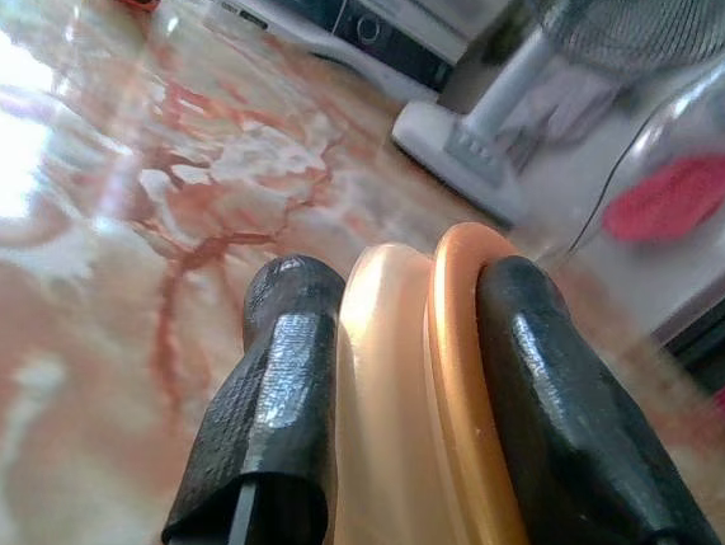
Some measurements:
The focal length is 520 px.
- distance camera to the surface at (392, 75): 1068 mm
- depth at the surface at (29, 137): 281 mm
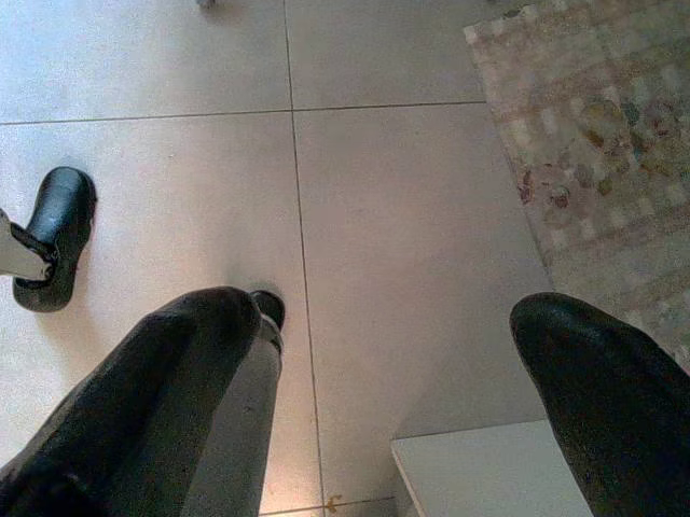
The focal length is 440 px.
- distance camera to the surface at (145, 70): 619 mm
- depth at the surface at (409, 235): 659 mm
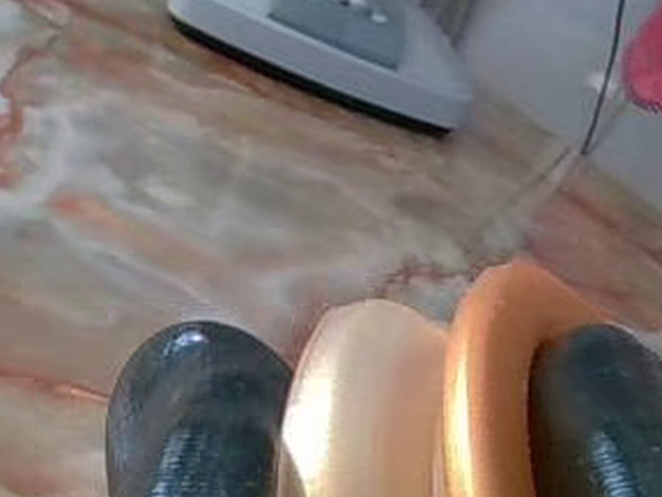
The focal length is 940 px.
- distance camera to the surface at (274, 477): 76 mm
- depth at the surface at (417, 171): 619 mm
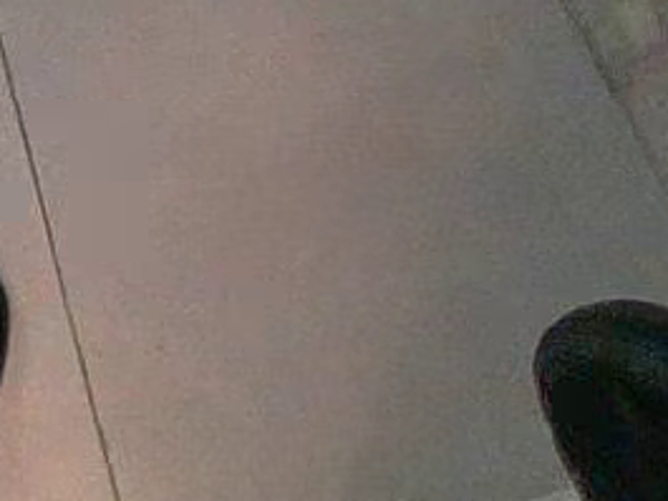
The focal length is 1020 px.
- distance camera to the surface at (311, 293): 649 mm
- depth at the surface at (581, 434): 100 mm
